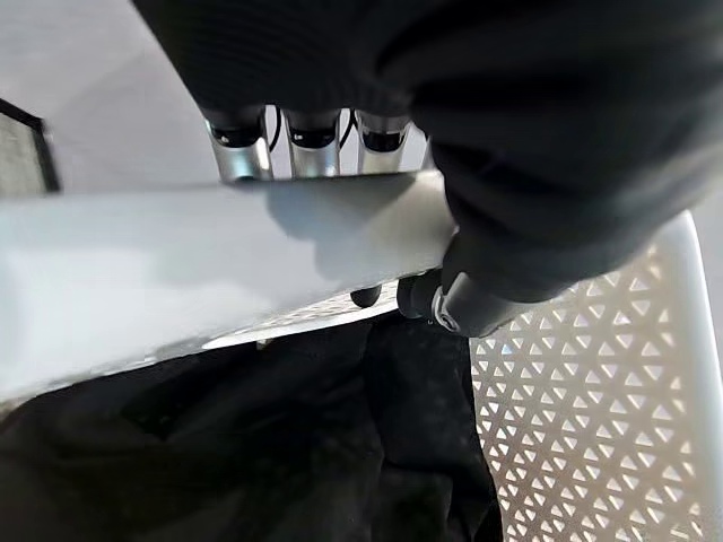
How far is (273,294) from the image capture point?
0.325ft

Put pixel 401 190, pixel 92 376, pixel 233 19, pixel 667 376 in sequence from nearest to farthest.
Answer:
pixel 233 19 → pixel 92 376 → pixel 401 190 → pixel 667 376

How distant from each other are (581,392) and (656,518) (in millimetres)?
66

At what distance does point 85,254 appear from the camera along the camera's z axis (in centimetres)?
7.3

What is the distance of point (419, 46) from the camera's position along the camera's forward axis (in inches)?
2.04

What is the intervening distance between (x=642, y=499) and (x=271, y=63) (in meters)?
0.245

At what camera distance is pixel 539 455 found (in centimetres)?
21.5

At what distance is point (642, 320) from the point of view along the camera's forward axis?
178 mm

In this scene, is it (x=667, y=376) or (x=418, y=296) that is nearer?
(x=418, y=296)

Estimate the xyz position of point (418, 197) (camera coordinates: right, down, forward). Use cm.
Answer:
(1.7, -3.1, 11.9)

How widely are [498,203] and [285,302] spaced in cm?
6.5

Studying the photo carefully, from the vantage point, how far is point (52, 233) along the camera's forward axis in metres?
0.067

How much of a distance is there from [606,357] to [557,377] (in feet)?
0.092

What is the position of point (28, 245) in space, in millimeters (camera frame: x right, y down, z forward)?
(-60, -8, 63)

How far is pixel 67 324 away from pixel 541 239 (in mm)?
94

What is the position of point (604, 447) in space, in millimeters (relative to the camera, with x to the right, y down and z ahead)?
(129, 86, 190)

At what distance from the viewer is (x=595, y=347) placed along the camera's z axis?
0.193 m

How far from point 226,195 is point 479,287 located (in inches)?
2.67

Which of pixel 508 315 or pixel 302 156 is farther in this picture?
pixel 302 156

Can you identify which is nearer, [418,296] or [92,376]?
[92,376]

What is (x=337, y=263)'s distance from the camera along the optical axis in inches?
4.12

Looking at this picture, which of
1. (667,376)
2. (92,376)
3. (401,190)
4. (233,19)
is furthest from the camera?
(667,376)

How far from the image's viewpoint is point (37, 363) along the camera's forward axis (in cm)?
7.0
